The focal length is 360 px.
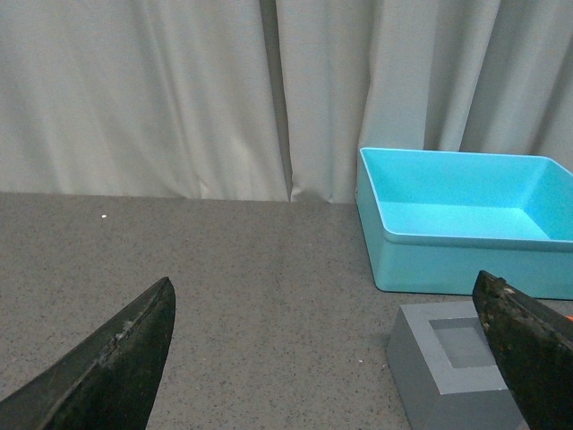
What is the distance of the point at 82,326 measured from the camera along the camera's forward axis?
1.348ft

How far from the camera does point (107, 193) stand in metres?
0.657

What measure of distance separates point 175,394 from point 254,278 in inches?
7.03

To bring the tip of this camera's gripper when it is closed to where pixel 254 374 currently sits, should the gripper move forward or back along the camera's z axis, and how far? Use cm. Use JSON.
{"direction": "forward", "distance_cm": 26.5}

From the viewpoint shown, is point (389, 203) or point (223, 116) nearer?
point (223, 116)

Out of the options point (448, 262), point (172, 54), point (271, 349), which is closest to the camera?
point (271, 349)

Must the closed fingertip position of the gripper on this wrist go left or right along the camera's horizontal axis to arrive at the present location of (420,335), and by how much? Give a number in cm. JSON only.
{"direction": "right", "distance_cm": 10.9}

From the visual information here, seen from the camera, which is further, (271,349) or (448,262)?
(448,262)

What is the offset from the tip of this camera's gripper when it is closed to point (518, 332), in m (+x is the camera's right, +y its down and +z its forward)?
(0.044, 0.008, -0.020)

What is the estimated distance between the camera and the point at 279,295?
1.508 feet

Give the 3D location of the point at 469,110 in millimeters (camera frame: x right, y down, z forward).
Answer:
(299, -178, 576)

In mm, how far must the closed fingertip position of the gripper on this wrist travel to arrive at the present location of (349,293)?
379

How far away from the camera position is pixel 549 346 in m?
0.074

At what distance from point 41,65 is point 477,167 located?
71.9 cm

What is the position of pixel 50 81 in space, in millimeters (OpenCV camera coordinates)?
(-365, -216, 549)

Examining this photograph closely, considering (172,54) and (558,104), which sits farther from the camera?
(558,104)

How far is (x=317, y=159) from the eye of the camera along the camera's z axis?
23.29 inches

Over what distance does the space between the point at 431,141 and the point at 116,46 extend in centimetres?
51.8

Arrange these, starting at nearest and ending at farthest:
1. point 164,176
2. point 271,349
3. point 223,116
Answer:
point 271,349
point 223,116
point 164,176

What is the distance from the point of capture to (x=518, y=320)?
0.082 meters

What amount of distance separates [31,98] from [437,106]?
25.58 inches

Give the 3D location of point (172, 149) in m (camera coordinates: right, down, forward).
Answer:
(-0.194, -0.122, 0.609)

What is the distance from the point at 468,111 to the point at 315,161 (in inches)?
10.00

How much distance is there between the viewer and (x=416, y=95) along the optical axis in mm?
539

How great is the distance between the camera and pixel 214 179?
0.635 meters

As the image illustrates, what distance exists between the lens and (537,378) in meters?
0.078

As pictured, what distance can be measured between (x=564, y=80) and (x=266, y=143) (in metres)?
0.481
